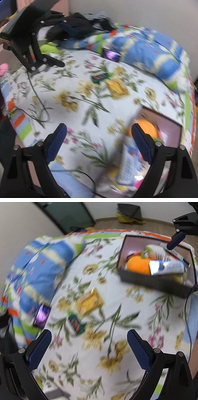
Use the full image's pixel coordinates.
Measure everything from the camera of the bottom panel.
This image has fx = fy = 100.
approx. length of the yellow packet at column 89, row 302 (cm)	13.8
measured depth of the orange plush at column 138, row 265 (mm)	312
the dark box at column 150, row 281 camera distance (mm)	305
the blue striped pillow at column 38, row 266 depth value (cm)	49.1
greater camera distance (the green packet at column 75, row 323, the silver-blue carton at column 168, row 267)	green packet
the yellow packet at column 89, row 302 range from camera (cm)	45.5
